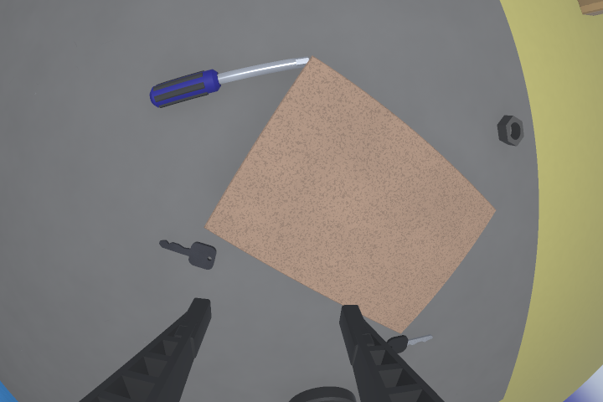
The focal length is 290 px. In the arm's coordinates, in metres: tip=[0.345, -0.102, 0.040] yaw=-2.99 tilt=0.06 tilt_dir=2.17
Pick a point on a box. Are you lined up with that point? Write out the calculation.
Box: at (351, 201)
Where the gripper would land: (275, 246)
Offset right in the image: about 0.045 m
Offset up in the image: about 0.055 m
Image right, in the arm's axes = (cos(yaw), sin(yaw)) = (cos(-2.99), sin(-2.99)) = (-0.989, -0.151)
Image up, in the arm's axes = (-sin(yaw), cos(yaw)) = (0.151, -0.989)
Move = offset right * image right + offset up * image up = 0.045 * (-0.989, -0.151) + 0.055 * (0.151, -0.989) = (-0.036, -0.061) m
New position = tip + move = (0.345, -0.102) + (-0.036, -0.061) = (0.309, -0.163) m
Distance to move = sqrt((-0.036)^2 + (-0.061)^2) = 0.071 m
Lined up (within 0.02 m)? 0.071 >= 0.02, so no
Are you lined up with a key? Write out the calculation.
Key: at (194, 253)
Where the gripper would land: (275, 246)
Offset right in the image: about -0.070 m
Offset up in the image: about -0.010 m
Image right, in the arm's axes = (cos(yaw), sin(yaw)) = (cos(-2.99), sin(-2.99)) = (-0.989, -0.151)
Image up, in the arm's axes = (-sin(yaw), cos(yaw)) = (0.151, -0.989)
Move = offset right * image right + offset up * image up = -0.070 * (-0.989, -0.151) + (-0.010) * (0.151, -0.989) = (0.068, 0.020) m
New position = tip + move = (0.345, -0.102) + (0.068, 0.020) = (0.413, -0.082) m
Distance to move = sqrt(0.068^2 + 0.020^2) = 0.071 m
Lined up (within 0.02 m)? 0.071 >= 0.02, so no
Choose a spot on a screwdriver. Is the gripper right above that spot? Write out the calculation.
Screwdriver: at (213, 81)
Where the gripper would land: (275, 246)
Offset right in the image: about -0.049 m
Offset up in the image: about 0.130 m
Image right, in the arm's axes = (cos(yaw), sin(yaw)) = (cos(-2.99), sin(-2.99)) = (-0.989, -0.151)
Image up, in the arm's axes = (-sin(yaw), cos(yaw)) = (0.151, -0.989)
Move = offset right * image right + offset up * image up = -0.049 * (-0.989, -0.151) + 0.130 * (0.151, -0.989) = (0.068, -0.121) m
New position = tip + move = (0.345, -0.102) + (0.068, -0.121) = (0.413, -0.223) m
Distance to move = sqrt(0.068^2 + (-0.121)^2) = 0.139 m
Lined up (within 0.02 m)? 0.139 >= 0.02, so no
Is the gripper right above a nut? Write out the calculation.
Nut: at (515, 130)
Where the gripper would land: (275, 246)
Offset right in the image: about 0.229 m
Offset up in the image: about 0.120 m
Image right, in the arm's axes = (cos(yaw), sin(yaw)) = (cos(-2.99), sin(-2.99)) = (-0.989, -0.151)
Image up, in the arm's axes = (-sin(yaw), cos(yaw)) = (0.151, -0.989)
Move = offset right * image right + offset up * image up = 0.229 * (-0.989, -0.151) + 0.120 * (0.151, -0.989) = (-0.208, -0.153) m
New position = tip + move = (0.345, -0.102) + (-0.208, -0.153) = (0.137, -0.255) m
Distance to move = sqrt((-0.208)^2 + (-0.153)^2) = 0.258 m
Lined up (within 0.02 m)? 0.258 >= 0.02, so no
